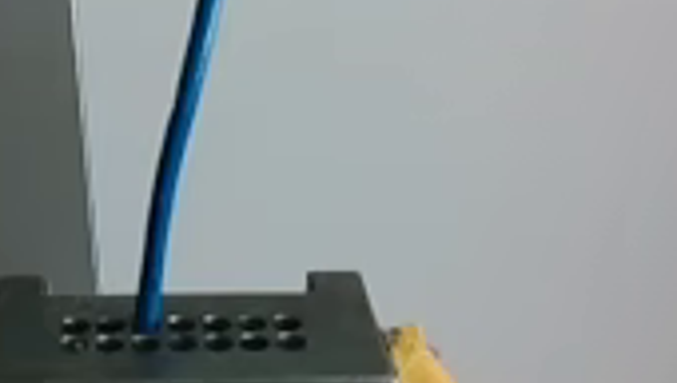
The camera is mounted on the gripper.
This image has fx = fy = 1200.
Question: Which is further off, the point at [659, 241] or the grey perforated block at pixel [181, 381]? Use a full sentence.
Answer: Of the point at [659, 241] and the grey perforated block at pixel [181, 381], the camera is farther from the point at [659, 241].

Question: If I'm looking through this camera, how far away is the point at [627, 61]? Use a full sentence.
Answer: The range from the camera to the point at [627, 61] is 4.1 feet.

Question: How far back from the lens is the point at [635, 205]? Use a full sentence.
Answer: The camera sees the point at [635, 205] at a depth of 4.4 feet.

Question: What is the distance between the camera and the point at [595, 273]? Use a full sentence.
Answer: The point at [595, 273] is at a depth of 4.4 feet.

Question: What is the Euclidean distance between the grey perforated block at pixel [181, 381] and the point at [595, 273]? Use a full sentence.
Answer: The grey perforated block at pixel [181, 381] and the point at [595, 273] sit about 4.2 feet from each other.

